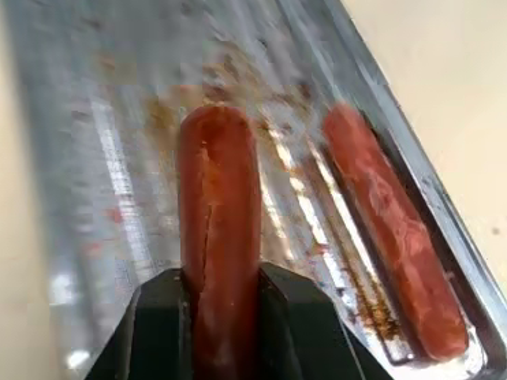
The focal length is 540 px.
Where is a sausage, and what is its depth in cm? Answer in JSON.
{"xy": [401, 238], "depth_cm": 17.2}
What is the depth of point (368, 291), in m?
0.176
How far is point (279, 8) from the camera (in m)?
0.224
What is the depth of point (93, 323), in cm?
16.7
